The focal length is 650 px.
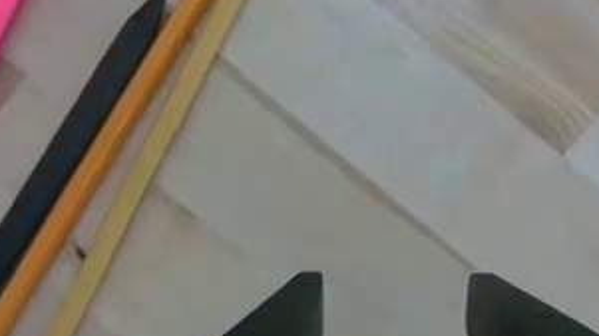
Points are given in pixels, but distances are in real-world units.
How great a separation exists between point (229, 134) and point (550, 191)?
102 mm

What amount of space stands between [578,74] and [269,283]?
117 mm

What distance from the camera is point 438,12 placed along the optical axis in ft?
0.653

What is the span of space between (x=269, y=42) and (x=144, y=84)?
41mm

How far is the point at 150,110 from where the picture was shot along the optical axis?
0.208 metres

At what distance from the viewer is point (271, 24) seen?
0.667 feet

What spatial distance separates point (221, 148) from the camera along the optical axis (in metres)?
0.206

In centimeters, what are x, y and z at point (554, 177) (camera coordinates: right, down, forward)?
(8.0, 0.3, 19.7)

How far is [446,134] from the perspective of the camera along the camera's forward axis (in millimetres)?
200

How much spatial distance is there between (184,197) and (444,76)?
0.090 metres

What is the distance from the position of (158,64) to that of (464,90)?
0.095 m

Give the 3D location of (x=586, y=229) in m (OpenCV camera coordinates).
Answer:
(0.090, 0.019, 0.197)

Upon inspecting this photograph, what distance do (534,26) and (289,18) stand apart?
7.6 cm

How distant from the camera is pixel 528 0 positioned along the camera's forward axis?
0.645 feet

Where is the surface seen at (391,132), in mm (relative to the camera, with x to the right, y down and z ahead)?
(29, -11, 201)

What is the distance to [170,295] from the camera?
0.208 meters

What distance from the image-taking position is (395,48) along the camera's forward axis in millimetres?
200

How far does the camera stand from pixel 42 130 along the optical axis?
0.210m
